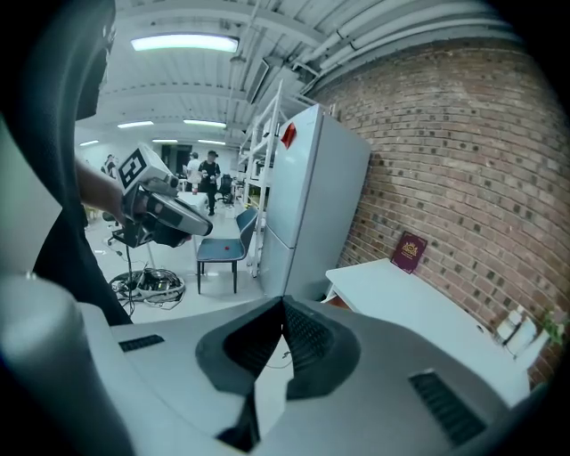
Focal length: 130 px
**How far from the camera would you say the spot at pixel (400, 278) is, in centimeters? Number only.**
58.4

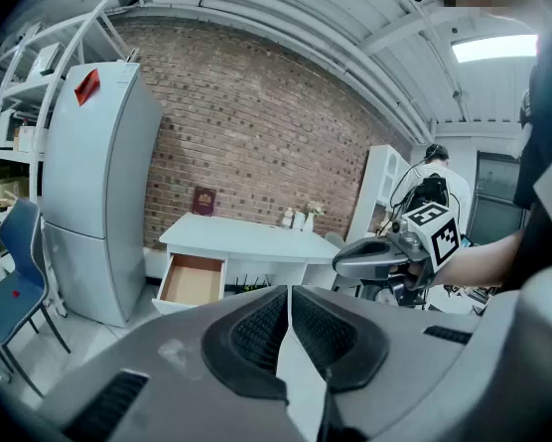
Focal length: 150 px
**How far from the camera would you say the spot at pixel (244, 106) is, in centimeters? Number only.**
108.2

